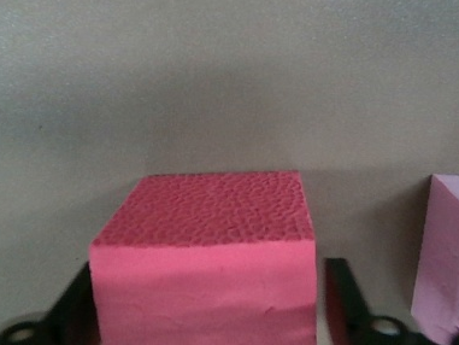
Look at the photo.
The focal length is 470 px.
**tool tip to the pink block at x=202, y=267, distance please
(Unit: cm) Tell me briefly.**
Approximately 4.8 centimetres.

